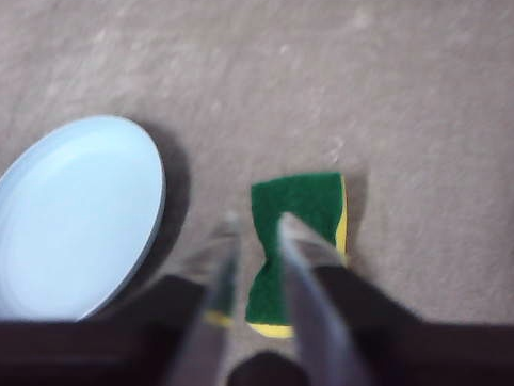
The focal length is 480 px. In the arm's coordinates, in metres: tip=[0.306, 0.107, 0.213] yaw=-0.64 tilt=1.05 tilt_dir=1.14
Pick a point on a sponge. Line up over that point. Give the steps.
Sponge: at (314, 196)
Where the gripper would land: (373, 374)
Gap right in the picture ≈ -0.020 m
Gap up in the picture ≈ 0.102 m
Picture right, in the arm's axes = (cos(yaw), sin(yaw)) = (cos(-0.64), sin(-0.64)) = (0.802, -0.597)
Picture up, in the arm's axes = (-sin(yaw), cos(yaw)) = (0.597, 0.802)
Move = gap right × picture right + gap up × picture up = -0.020 × (0.802, -0.597) + 0.102 × (0.597, 0.802) = (0.045, 0.094) m
New position = tip + move = (0.306, 0.107) + (0.045, 0.094) = (0.351, 0.201) m
Length of the move = √(0.045² + 0.094²) = 0.104 m
Lined up to begin with (within 0.02 m)? 0.104 ≥ 0.02, so no
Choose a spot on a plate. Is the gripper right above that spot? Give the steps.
Plate: at (67, 223)
Where the gripper would land: (373, 374)
Gap right in the picture ≈ -0.254 m
Gap up in the picture ≈ 0.136 m
Picture right, in the arm's axes = (cos(yaw), sin(yaw)) = (cos(-0.64), sin(-0.64)) = (0.802, -0.597)
Picture up, in the arm's axes = (-sin(yaw), cos(yaw)) = (0.597, 0.802)
Move = gap right × picture right + gap up × picture up = -0.254 × (0.802, -0.597) + 0.136 × (0.597, 0.802) = (-0.123, 0.261) m
New position = tip + move = (0.306, 0.107) + (-0.123, 0.261) = (0.183, 0.368) m
Length of the move = √((-0.123)² + 0.261²) = 0.289 m
Lined up (within 0.02 m)? 0.289 ≥ 0.02, so no
